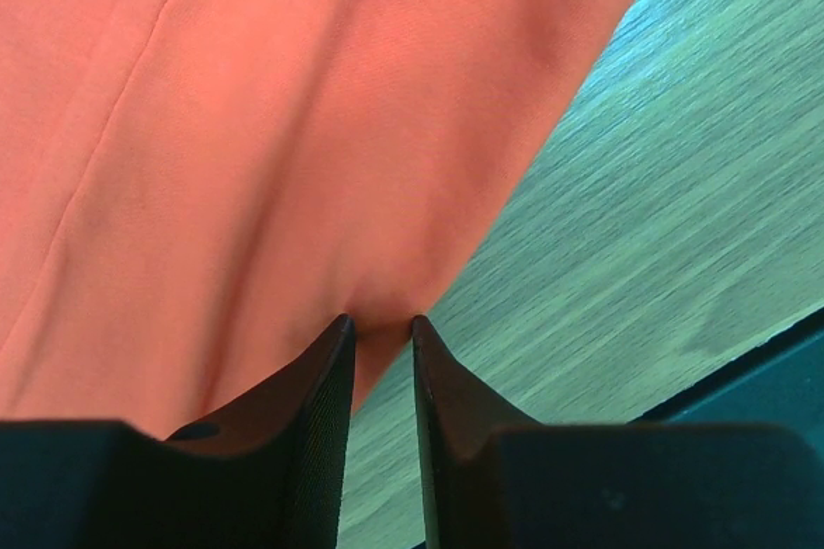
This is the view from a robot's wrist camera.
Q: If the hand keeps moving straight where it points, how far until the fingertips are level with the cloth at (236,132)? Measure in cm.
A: To be level with the cloth at (236,132), the gripper must still advance 2.1 cm.
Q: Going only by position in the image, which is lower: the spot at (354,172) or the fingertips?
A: The fingertips are lower in the image.
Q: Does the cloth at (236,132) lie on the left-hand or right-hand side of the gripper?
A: Relative to the gripper, the cloth at (236,132) is on the left.
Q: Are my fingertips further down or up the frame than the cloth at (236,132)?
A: The fingertips are further down in the frame.
